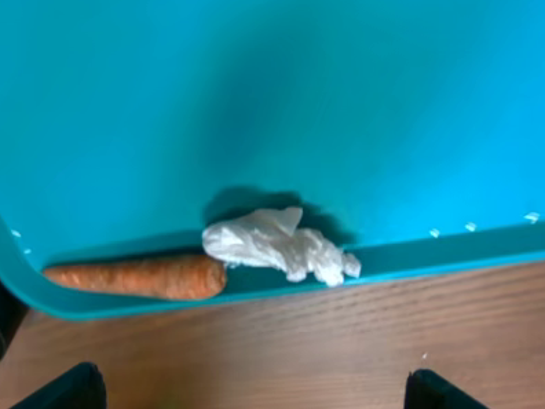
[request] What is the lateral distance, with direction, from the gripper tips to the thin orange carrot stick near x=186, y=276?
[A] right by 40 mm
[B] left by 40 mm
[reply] [B]
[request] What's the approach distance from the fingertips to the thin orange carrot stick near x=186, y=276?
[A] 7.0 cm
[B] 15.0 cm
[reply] [B]
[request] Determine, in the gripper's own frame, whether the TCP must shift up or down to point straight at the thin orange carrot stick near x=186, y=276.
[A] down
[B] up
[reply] [A]
